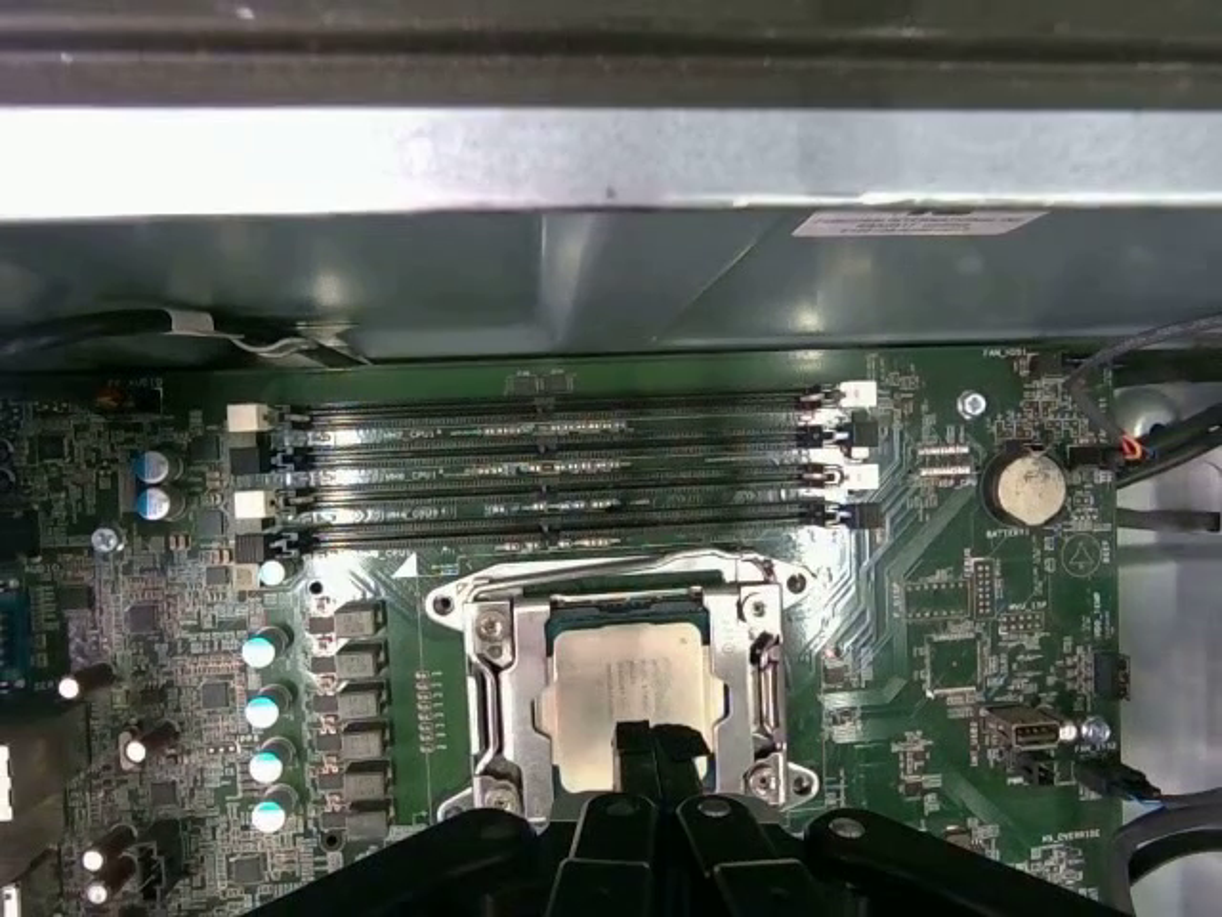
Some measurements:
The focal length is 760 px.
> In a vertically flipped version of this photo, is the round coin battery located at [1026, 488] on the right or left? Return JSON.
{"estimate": "right"}
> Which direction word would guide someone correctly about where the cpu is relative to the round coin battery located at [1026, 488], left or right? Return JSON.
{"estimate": "left"}
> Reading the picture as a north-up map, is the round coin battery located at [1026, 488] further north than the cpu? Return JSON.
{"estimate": "yes"}
